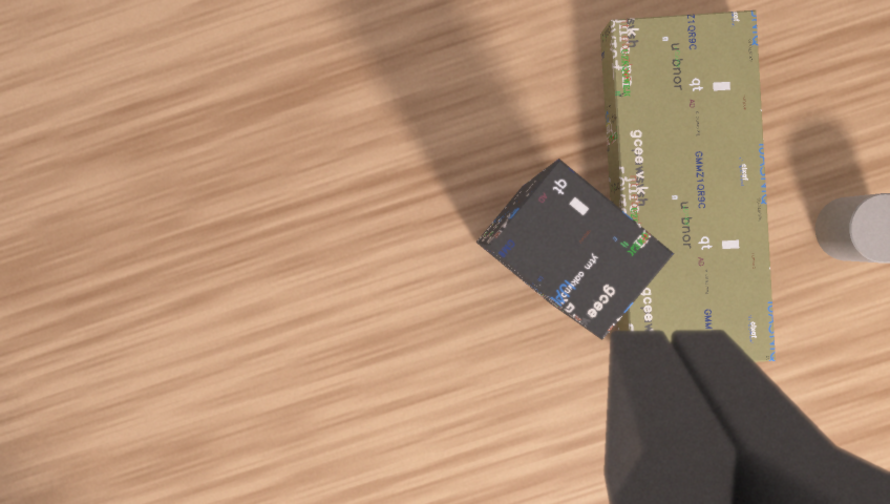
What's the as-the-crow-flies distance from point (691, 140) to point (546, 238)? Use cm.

15 cm.

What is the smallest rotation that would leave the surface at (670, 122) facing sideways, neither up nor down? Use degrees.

90 degrees.

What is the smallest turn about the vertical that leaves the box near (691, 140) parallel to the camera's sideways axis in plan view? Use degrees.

86 degrees.

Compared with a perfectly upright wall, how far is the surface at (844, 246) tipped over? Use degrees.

0 degrees.

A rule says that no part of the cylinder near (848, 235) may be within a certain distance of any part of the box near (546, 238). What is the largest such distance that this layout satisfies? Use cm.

11 cm.

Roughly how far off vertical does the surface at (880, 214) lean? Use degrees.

90 degrees.

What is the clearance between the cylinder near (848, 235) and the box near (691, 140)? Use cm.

3 cm.

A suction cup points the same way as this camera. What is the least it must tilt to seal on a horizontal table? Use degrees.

1 degree.

